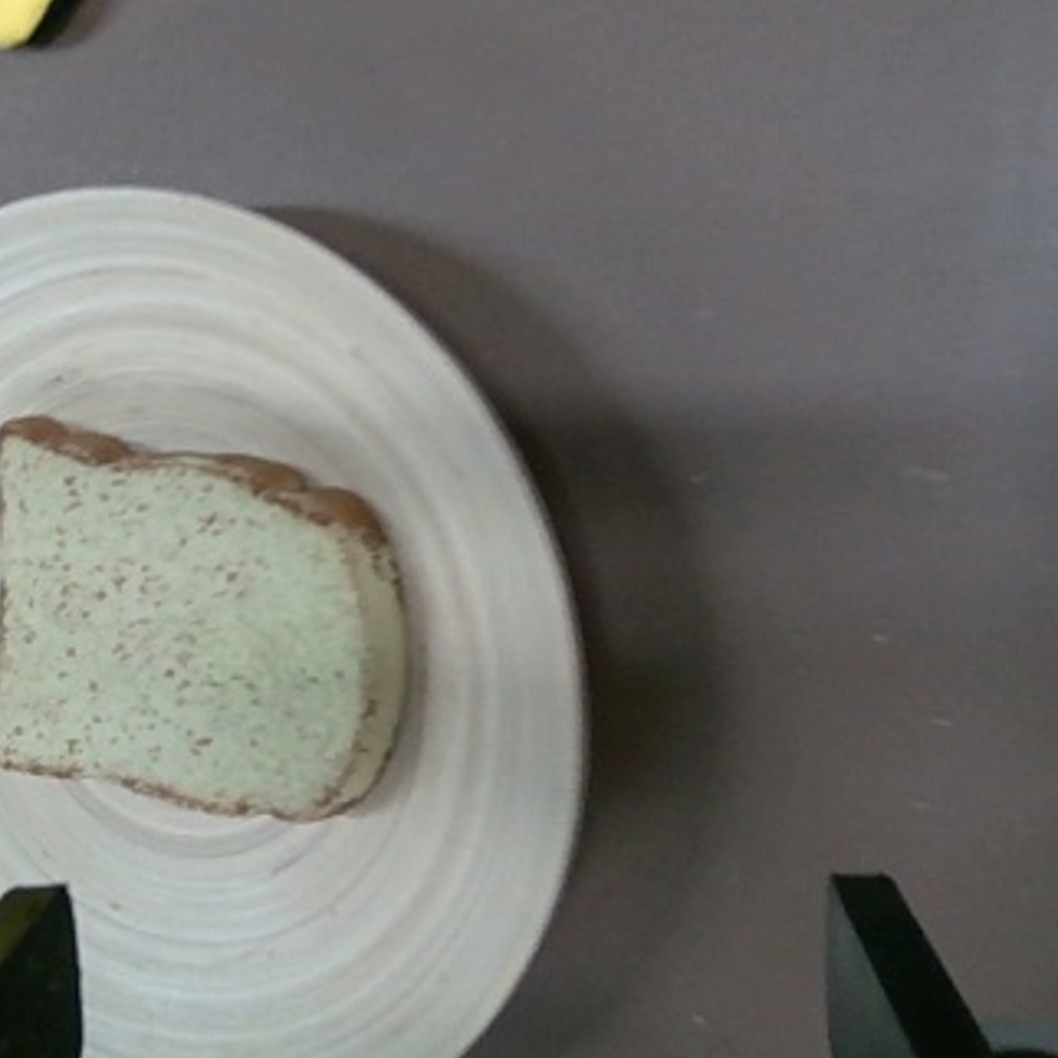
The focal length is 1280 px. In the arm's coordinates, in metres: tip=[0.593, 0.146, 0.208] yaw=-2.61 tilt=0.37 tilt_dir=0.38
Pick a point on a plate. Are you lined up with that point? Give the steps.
Plate: pixel (284, 974)
Spot straight below the gripper: (760, 602)
Gap right in the picture: about -0.146 m
Gap up in the picture: about -0.120 m
Picture right, in the arm's axes = (cos(yaw), sin(yaw)) = (cos(-2.61), sin(-2.61)) = (-0.862, -0.507)
Picture up, in the arm's axes = (-sin(yaw), cos(yaw)) = (0.507, -0.862)
Move = gap right * picture right + gap up * picture up = -0.146 * (-0.862, -0.507) + (-0.120) * (0.507, -0.862) = (0.065, 0.177) m
New position = tip + move = (0.593, 0.146) + (0.065, 0.177) = (0.658, 0.323) m
Distance to move = sqrt(0.065^2 + 0.177^2) = 0.189 m
Lined up (within 0.02 m)? 0.189 >= 0.02, so no
